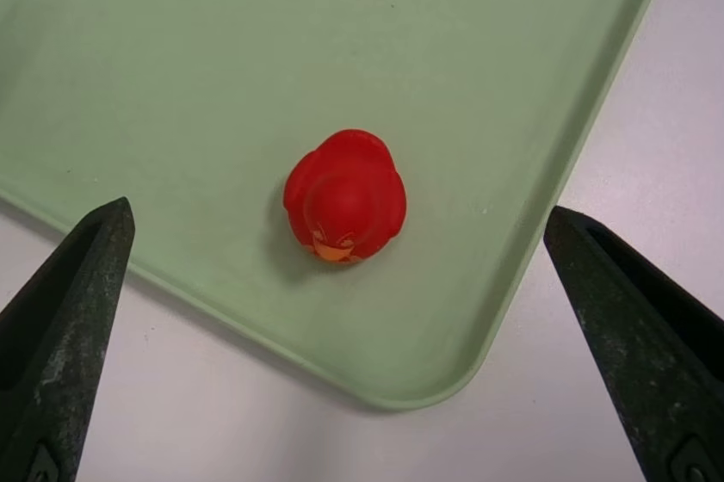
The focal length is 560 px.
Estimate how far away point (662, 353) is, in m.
0.083
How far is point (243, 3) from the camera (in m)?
0.250
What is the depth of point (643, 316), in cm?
8.8
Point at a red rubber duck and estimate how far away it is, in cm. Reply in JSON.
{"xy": [345, 188], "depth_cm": 18.8}
